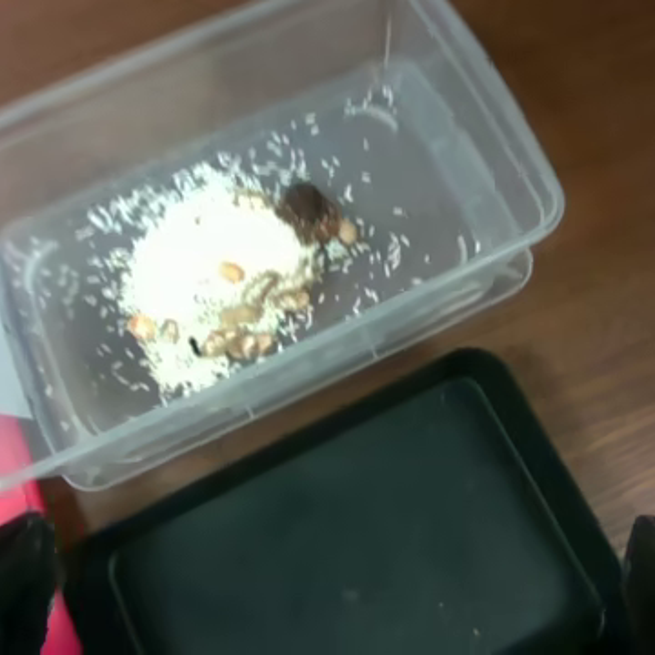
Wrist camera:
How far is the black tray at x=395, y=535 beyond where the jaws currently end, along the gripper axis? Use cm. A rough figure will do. 19
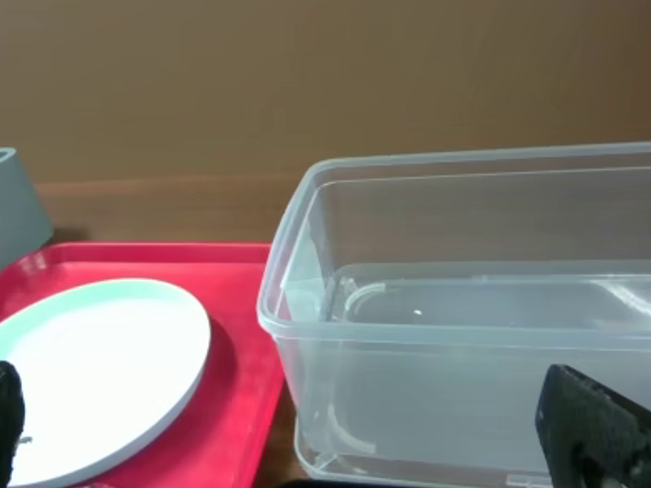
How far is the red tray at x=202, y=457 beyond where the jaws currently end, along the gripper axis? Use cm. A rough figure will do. 14
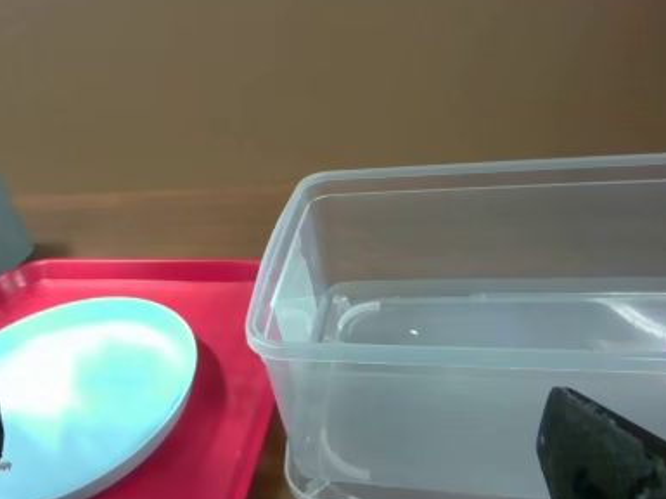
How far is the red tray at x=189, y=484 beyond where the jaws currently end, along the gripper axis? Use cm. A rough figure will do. 14
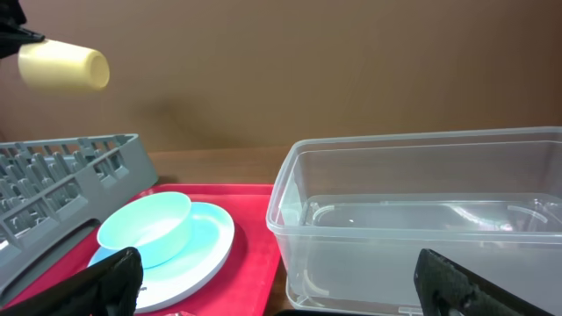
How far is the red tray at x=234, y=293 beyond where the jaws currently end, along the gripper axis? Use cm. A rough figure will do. 14
